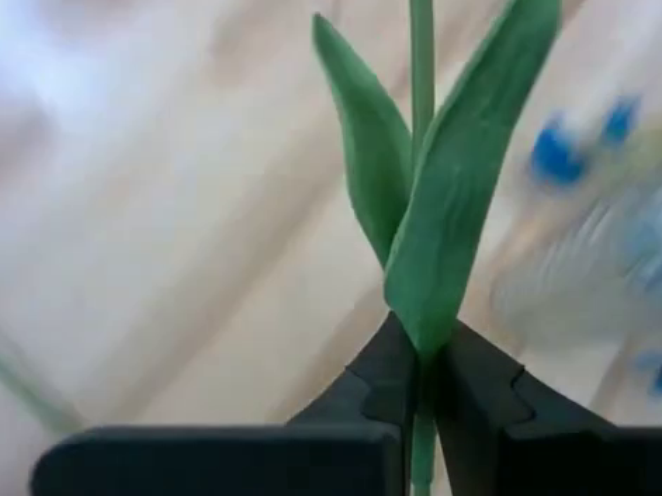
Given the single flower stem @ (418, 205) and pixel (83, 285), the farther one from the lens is pixel (83, 285).
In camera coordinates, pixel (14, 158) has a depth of twenty-seven centimetres.
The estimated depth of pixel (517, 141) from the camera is twenty-eight centimetres.
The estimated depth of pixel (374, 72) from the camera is twenty-nine centimetres.
